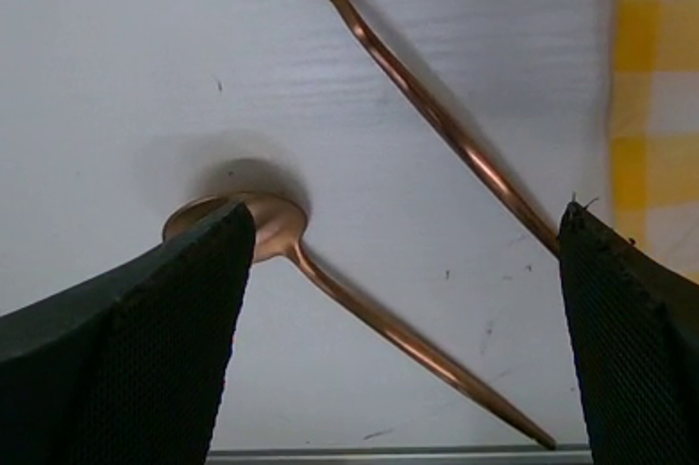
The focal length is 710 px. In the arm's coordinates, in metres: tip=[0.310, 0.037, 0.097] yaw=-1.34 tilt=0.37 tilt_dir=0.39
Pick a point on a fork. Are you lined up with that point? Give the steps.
Fork: pixel (378, 52)
Where the gripper would land: (428, 51)
Error right in the picture: about -0.016 m
Error up in the picture: about 0.000 m
Picture right, in the arm's axes = (cos(yaw), sin(yaw)) = (cos(-1.34), sin(-1.34)) = (0.229, -0.973)
Picture up, in the arm's axes = (-sin(yaw), cos(yaw)) = (0.973, 0.229)
Move = error right * picture right + error up * picture up = -0.016 * (0.229, -0.973) + 0.000 * (0.973, 0.229) = (-0.004, 0.016) m
Goal = tip + move = (0.310, 0.037) + (-0.004, 0.016) = (0.306, 0.053) m
Distance to move = sqrt((-0.004)^2 + 0.016^2) = 0.016 m
Lined up (within 0.02 m)? 0.016 < 0.02, so yes
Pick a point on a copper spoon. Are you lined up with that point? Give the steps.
Copper spoon: pixel (374, 315)
Where the gripper would land: (428, 51)
Error right in the picture: about -0.022 m
Error up in the picture: about -0.121 m
Picture right, in the arm's axes = (cos(yaw), sin(yaw)) = (cos(-1.34), sin(-1.34)) = (0.229, -0.973)
Picture up, in the arm's axes = (-sin(yaw), cos(yaw)) = (0.973, 0.229)
Move = error right * picture right + error up * picture up = -0.022 * (0.229, -0.973) + (-0.121) * (0.973, 0.229) = (-0.123, -0.006) m
Goal = tip + move = (0.310, 0.037) + (-0.123, -0.006) = (0.187, 0.031) m
Distance to move = sqrt((-0.123)^2 + (-0.006)^2) = 0.123 m
Lined up (within 0.02 m)? 0.123 >= 0.02, so no
